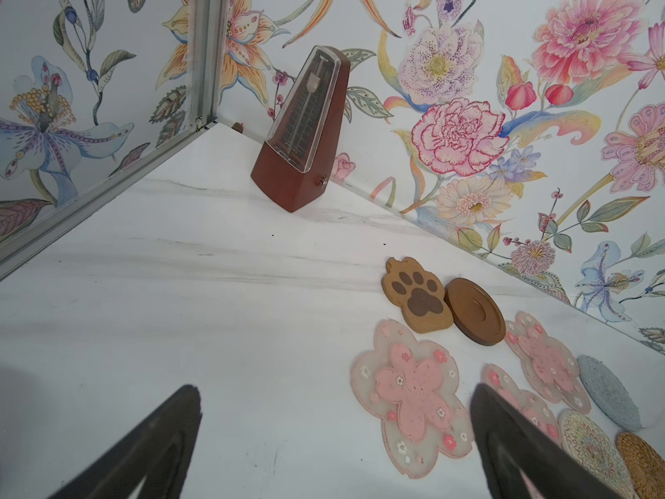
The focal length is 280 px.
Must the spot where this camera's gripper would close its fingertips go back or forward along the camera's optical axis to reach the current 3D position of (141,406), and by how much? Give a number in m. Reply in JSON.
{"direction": "forward", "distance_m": 0.133}

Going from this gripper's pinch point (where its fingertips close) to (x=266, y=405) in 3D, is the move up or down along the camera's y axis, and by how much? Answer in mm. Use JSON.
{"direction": "down", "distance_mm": 86}

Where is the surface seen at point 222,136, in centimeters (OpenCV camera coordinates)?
(-19.0, -18.4, 48.6)

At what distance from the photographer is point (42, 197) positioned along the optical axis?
326 mm

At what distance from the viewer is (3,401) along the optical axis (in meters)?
0.201

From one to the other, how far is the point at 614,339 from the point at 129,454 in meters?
0.831

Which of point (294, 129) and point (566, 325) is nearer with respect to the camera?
point (294, 129)

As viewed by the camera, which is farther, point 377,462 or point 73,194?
point 73,194

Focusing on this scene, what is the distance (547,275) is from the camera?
24.52 inches

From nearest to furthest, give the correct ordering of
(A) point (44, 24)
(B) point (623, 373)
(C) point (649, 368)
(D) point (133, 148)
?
(A) point (44, 24) → (D) point (133, 148) → (B) point (623, 373) → (C) point (649, 368)

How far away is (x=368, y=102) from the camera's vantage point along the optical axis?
0.484 m

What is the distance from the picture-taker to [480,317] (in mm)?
448

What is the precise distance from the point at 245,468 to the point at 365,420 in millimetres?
119

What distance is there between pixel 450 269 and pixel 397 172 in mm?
200

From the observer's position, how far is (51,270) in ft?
0.859

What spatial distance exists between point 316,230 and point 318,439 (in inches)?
10.08

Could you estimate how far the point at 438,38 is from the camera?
0.411 meters

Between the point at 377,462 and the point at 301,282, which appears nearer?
the point at 377,462

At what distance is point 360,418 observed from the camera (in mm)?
288

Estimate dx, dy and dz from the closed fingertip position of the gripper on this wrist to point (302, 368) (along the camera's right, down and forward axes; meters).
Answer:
(-0.031, 0.067, 0.201)

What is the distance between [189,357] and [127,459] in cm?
21.9

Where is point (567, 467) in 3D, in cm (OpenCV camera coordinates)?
(5.2, 4.4, 6.2)

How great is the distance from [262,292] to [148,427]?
0.260 metres

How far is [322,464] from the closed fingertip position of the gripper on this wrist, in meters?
0.204

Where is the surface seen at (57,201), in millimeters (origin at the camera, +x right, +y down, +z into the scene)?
(-337, -55, 346)

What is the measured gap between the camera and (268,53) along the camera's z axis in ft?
1.532

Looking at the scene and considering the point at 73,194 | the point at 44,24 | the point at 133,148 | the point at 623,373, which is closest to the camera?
the point at 44,24
